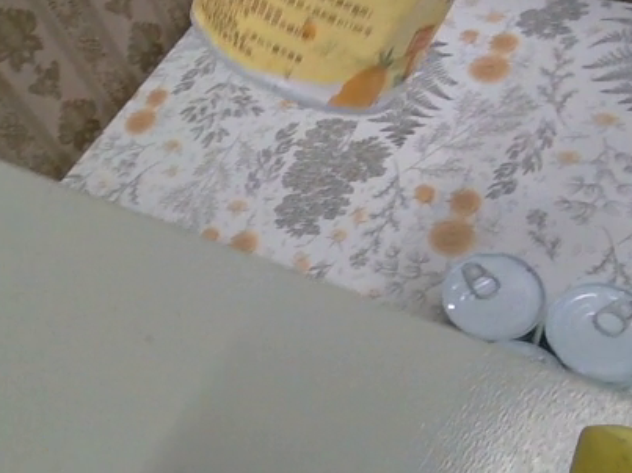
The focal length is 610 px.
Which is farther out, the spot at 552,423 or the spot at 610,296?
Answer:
The spot at 610,296
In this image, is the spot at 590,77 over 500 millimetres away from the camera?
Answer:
Yes
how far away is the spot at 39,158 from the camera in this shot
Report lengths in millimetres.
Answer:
701 millimetres
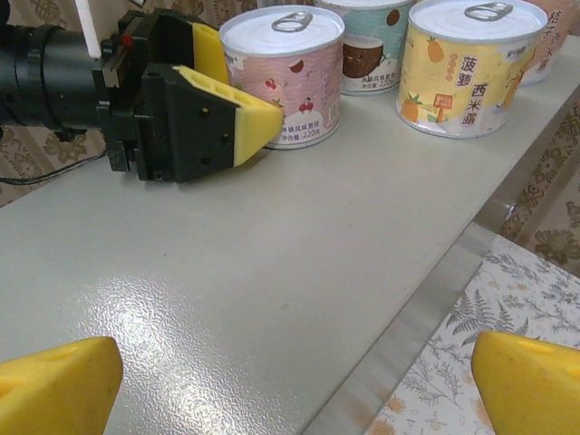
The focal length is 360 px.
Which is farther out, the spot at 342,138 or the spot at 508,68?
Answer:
The spot at 342,138
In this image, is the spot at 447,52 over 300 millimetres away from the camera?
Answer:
No
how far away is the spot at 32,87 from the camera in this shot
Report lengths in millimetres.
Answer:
187 millimetres
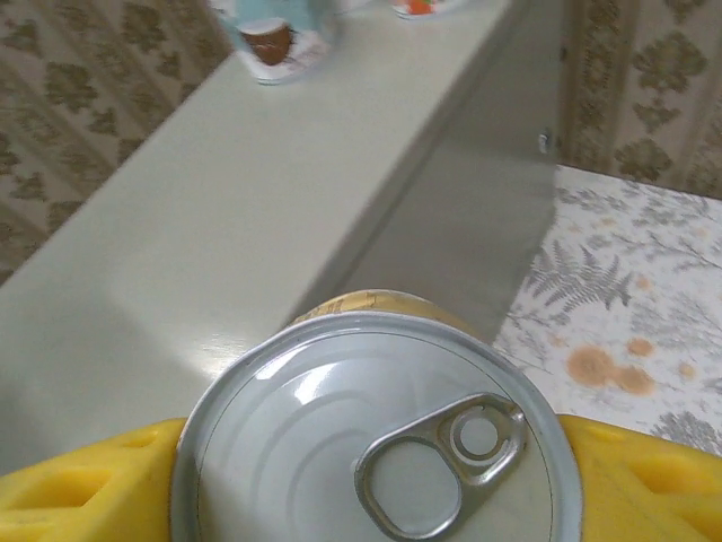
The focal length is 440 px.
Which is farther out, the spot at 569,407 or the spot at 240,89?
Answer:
The spot at 569,407
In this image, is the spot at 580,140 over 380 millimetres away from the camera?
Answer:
Yes
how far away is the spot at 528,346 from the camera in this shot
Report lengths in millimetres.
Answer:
509 millimetres
